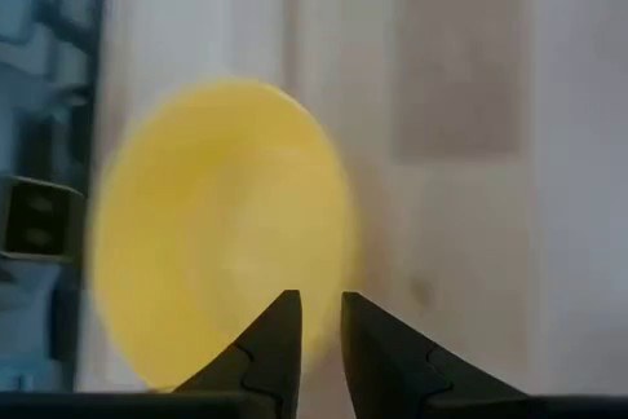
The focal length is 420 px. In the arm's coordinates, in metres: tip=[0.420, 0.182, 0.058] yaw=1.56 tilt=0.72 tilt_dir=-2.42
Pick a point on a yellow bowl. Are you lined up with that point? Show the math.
Yellow bowl: pixel (221, 233)
Going straight down, the gripper lands at: (392, 304)
Error right in the picture ≈ -0.075 m
Error up in the picture ≈ 0.032 m
Picture right, in the arm's axes = (cos(yaw), sin(yaw)) = (cos(1.56), sin(1.56)) = (0.011, 1.000)
Picture up, in the arm's axes = (-sin(yaw), cos(yaw)) = (-1.000, 0.011)
Move = error right × picture right + error up × picture up = -0.075 × (0.011, 1.000) + 0.032 × (-1.000, 0.011) = (-0.033, -0.075) m
Target = tip + move = (0.420, 0.182) + (-0.033, -0.075) = (0.387, 0.107) m
Distance to move = √((-0.033)² + (-0.075)²) = 0.082 m
Lined up (within 0.02 m)? 0.082 ≥ 0.02, so no
